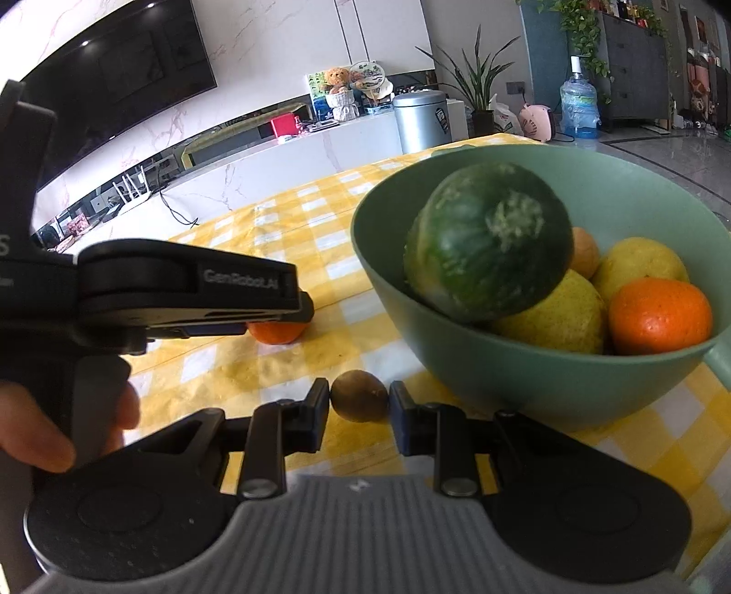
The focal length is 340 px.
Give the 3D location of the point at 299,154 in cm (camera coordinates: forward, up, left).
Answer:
(151.7, 73.9, 29.4)

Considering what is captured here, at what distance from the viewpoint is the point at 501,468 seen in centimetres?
7.3

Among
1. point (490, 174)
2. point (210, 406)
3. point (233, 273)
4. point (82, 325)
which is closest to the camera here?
point (490, 174)

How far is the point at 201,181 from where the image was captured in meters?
1.440

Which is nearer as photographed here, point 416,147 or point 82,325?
point 82,325

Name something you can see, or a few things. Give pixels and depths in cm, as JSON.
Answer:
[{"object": "small brown kiwi", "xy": [360, 395], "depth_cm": 12.9}, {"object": "loose mandarin", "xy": [277, 332], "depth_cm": 20.8}, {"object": "cucumber", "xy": [489, 247], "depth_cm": 5.0}, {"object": "green bowl", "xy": [526, 366], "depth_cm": 8.1}]

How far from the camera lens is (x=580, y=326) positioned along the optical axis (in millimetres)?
108

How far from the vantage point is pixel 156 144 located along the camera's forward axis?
144.9cm

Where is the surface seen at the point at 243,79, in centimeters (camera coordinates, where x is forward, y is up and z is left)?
(140.5, 117.8, 60.3)

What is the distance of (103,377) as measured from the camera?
0.090m

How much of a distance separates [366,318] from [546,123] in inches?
83.54

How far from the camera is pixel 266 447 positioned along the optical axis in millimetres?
70

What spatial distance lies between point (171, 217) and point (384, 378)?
1674 mm

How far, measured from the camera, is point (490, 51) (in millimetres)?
1615

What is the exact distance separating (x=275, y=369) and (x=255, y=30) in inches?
72.97

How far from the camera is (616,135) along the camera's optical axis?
5.750ft

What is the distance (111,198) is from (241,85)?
962 millimetres

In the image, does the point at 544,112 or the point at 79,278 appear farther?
the point at 544,112
